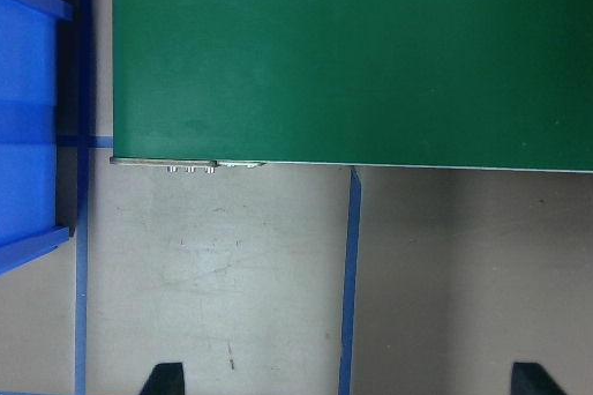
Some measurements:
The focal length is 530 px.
Could you work out the full three-part move from my fingertips to the blue plastic bin at (6, 8), in metres? Answer in a sentence.
Answer:
For the tool tip to get to the blue plastic bin at (6, 8), move it 0.228m left, 0.153m up and 0.230m forward.
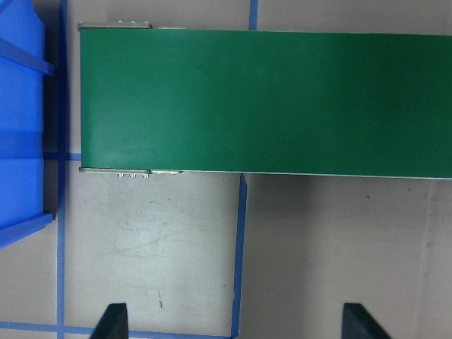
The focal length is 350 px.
Could you work out the full three-part move from my fingertips to the blue plastic bin at (8, 66), in metres? Answer in a sentence.
Answer:
For the tool tip to get to the blue plastic bin at (8, 66), move it 0.224m left, 0.155m up and 0.221m forward.
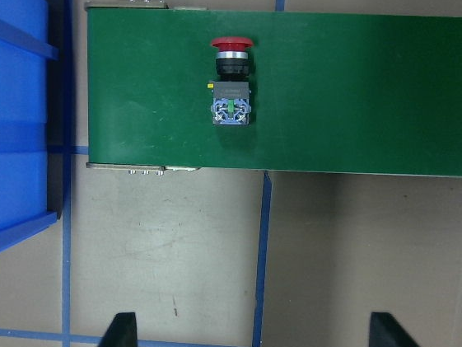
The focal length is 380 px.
Could you work out the full three-part move from my fingertips to the blue plastic bin at (7, 53), in metres? Answer in a sentence.
Answer:
For the tool tip to get to the blue plastic bin at (7, 53), move it 0.219m left, 0.155m up and 0.213m forward.
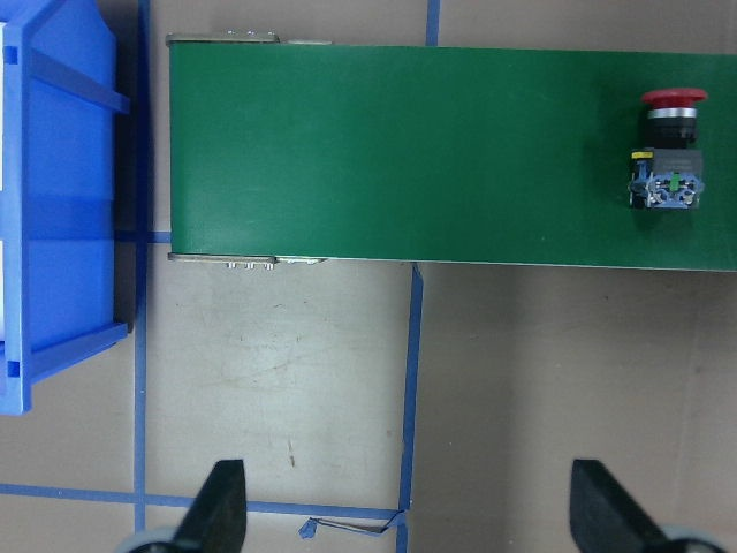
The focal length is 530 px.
Could you work out the full three-part move from my fingertips to the blue plastic bin at (62, 103), in metres? Answer in a sentence.
Answer:
For the tool tip to get to the blue plastic bin at (62, 103), move it 0.227m left, 0.154m up and 0.224m forward.
